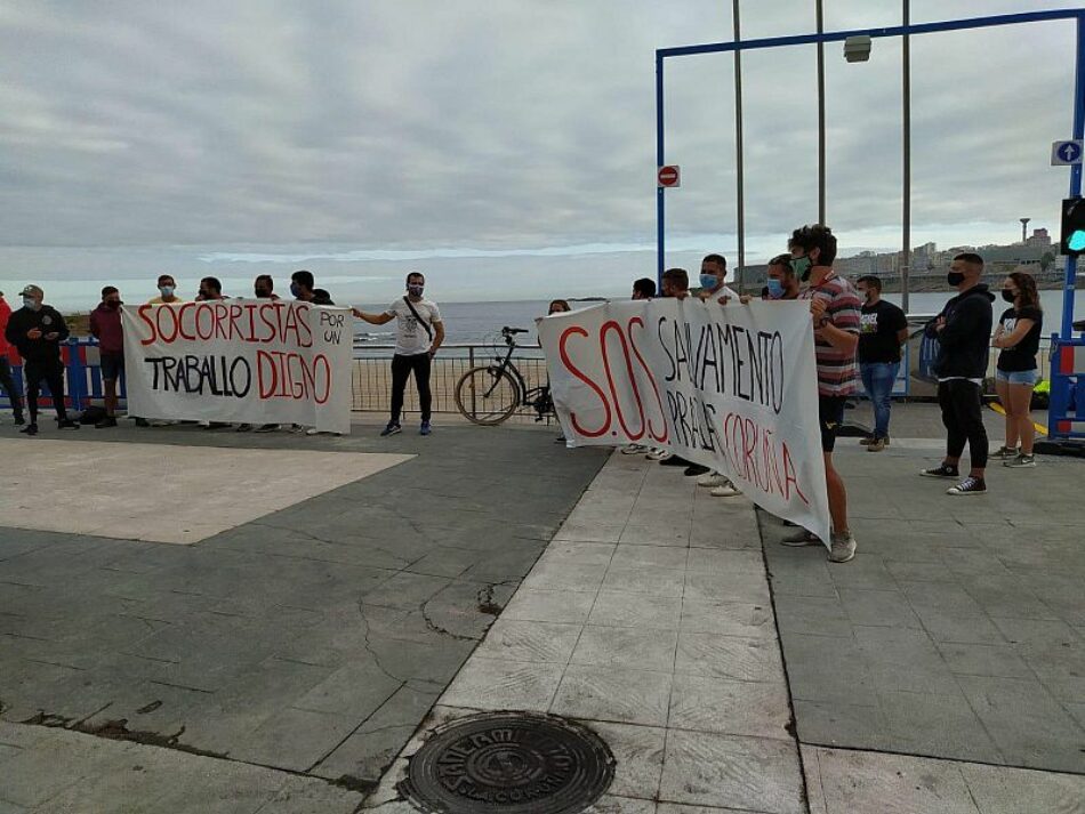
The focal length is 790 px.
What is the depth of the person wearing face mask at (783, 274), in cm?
567.6
